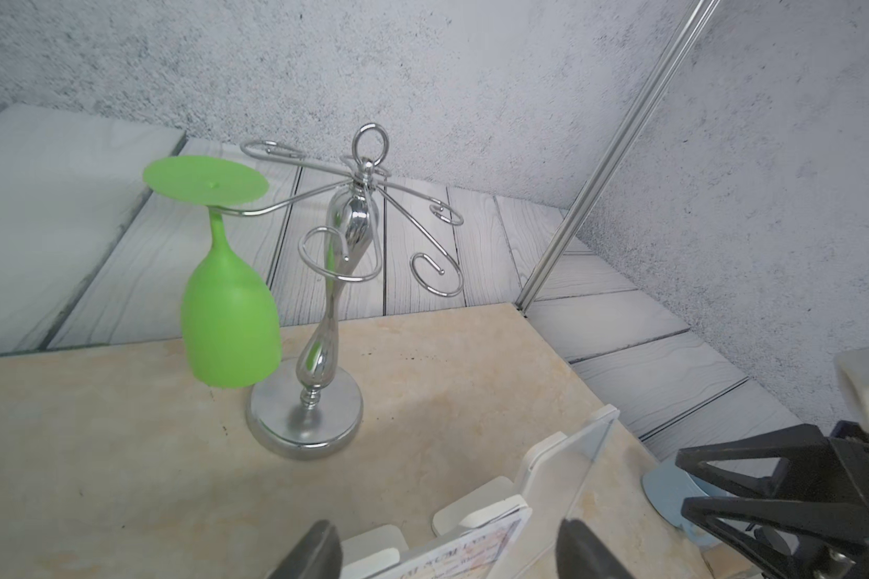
How far sideways must you move the gripper to be aligned with the chrome stand near (x=305, y=430)? (in meters)
Answer: Left: 0.16 m.
Estimate how far from the lens the chrome stand near (x=305, y=430) is. (in meters)
Answer: Around 0.43 m.
